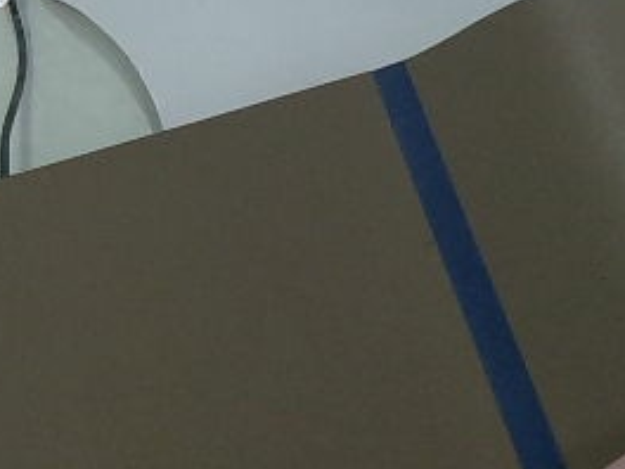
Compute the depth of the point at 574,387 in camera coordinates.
27.1 cm
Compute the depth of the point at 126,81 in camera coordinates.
47.9 cm
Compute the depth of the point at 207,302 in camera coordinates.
29.7 cm
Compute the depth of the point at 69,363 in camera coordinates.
29.4 cm
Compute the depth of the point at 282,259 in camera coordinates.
30.1 cm
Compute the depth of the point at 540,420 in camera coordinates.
26.8 cm
